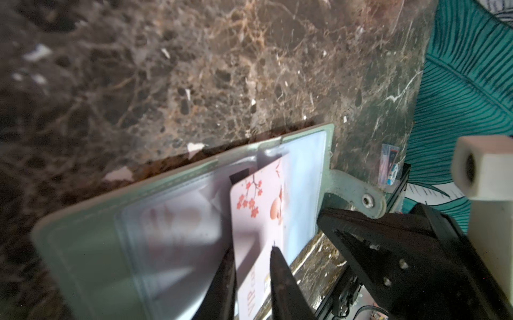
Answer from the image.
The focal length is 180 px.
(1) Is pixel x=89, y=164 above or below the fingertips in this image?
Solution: above
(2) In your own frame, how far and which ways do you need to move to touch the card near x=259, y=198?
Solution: 0.5 cm to the right, 2.3 cm up, 1.7 cm forward
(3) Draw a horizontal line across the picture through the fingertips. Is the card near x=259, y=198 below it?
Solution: no
